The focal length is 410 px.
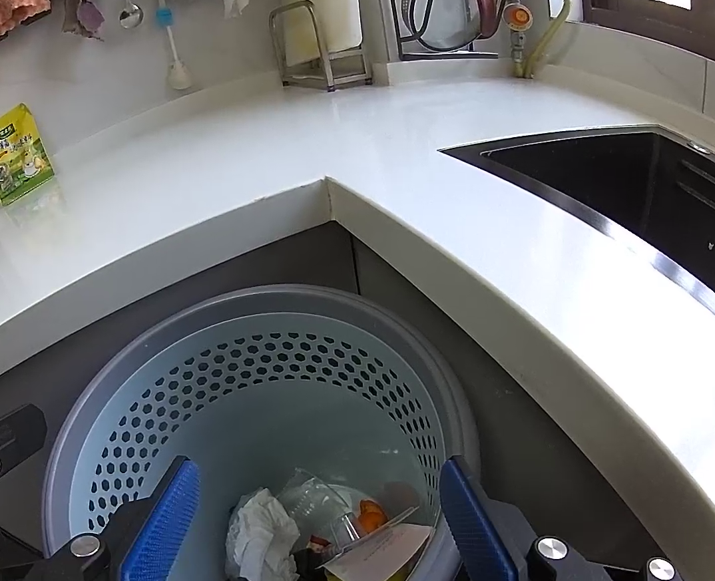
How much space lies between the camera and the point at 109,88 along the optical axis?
24.06 inches

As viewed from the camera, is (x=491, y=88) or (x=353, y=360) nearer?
(x=353, y=360)

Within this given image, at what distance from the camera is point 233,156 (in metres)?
0.38

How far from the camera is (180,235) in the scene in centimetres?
25.9

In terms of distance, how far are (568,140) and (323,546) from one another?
18.75 inches

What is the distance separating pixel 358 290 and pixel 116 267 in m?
0.21

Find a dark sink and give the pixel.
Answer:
[684, 194]

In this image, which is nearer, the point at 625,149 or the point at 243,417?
the point at 243,417

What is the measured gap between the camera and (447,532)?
0.503ft

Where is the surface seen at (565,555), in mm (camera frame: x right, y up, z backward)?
(44, -50, -62)

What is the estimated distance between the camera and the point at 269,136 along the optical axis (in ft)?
1.39

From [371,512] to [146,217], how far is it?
35.5cm

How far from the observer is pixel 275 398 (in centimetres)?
34.9

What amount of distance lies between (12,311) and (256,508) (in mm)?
283

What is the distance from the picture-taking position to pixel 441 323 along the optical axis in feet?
0.83

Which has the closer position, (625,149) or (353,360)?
(353,360)

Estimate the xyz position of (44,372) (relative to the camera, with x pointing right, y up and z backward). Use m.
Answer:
(-0.242, -0.052, -0.245)

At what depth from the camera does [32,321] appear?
0.730ft
